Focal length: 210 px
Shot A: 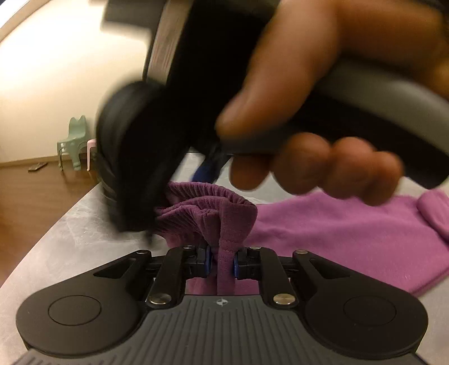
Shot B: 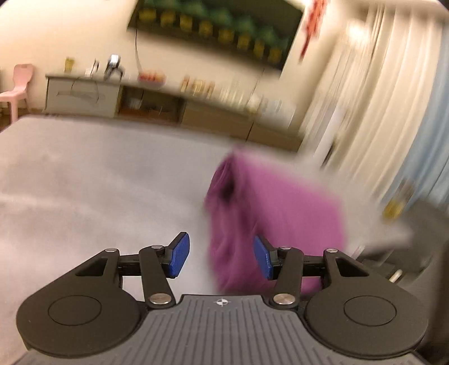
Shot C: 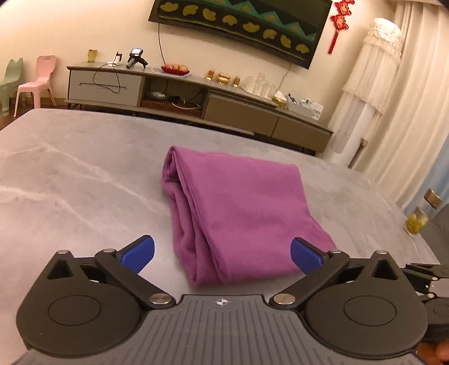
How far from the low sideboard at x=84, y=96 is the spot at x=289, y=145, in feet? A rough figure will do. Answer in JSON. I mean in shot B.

{"answer_ft": 6}

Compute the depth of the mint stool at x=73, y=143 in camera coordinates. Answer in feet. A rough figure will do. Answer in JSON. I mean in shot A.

{"answer_ft": 5}

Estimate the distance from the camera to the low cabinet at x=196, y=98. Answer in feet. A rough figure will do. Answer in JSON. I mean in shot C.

{"answer_ft": 5}

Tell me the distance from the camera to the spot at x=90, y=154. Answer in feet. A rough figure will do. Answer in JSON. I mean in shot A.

{"answer_ft": 6}

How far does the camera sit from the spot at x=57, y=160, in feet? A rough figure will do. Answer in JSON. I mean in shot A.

{"answer_ft": 7}

